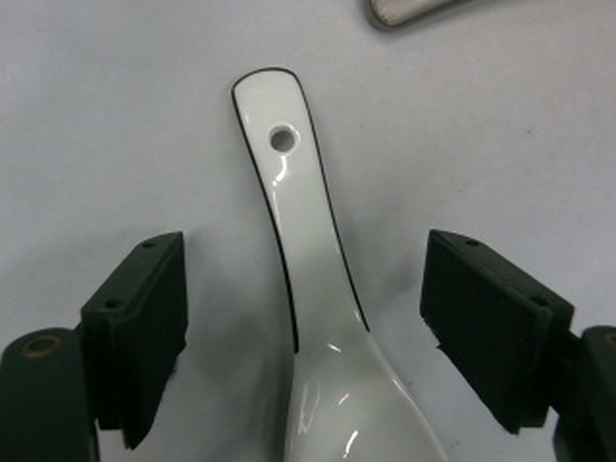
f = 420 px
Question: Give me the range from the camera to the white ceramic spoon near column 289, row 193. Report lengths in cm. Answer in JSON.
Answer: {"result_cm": 10.0}

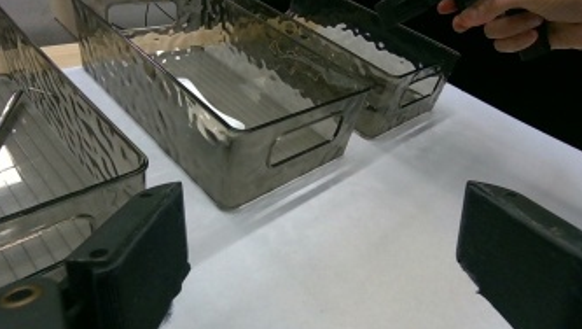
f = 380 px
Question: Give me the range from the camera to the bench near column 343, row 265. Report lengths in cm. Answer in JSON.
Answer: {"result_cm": 27.3}

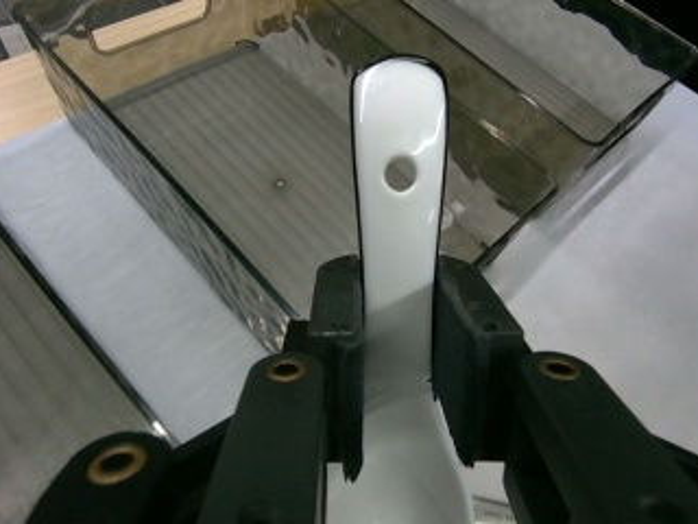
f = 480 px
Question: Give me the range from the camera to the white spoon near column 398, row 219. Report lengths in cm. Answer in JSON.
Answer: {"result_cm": 8.3}

